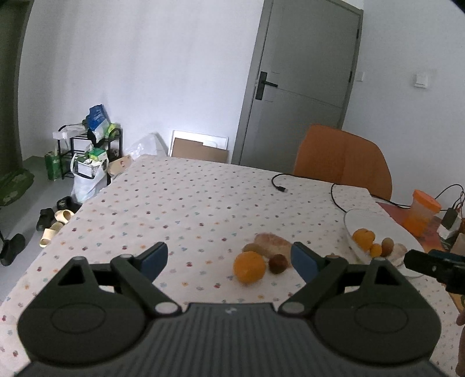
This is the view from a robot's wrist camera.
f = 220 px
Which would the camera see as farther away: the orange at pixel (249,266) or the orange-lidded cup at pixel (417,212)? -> The orange-lidded cup
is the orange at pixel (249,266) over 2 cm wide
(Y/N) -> Y
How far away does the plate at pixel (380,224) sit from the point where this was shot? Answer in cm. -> ~38.0 cm
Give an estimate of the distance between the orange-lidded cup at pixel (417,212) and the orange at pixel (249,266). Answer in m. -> ~0.500 m
